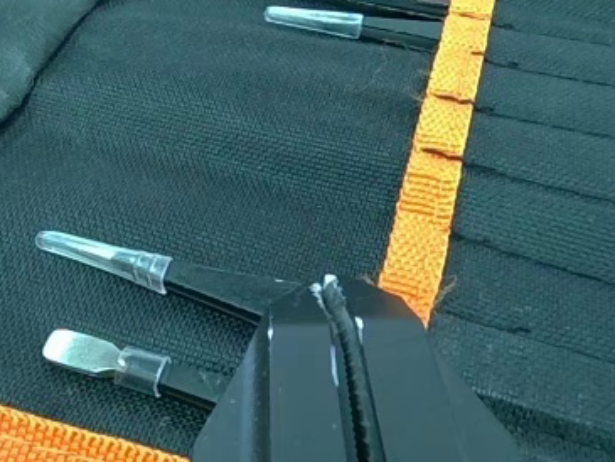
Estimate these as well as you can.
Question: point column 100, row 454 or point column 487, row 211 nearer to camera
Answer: point column 100, row 454

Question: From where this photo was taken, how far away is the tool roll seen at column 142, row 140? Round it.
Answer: 13 centimetres

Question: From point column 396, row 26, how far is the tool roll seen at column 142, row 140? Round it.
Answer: 7 centimetres

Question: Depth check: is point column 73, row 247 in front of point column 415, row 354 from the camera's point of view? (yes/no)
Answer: no

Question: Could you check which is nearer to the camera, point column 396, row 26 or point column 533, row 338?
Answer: point column 533, row 338

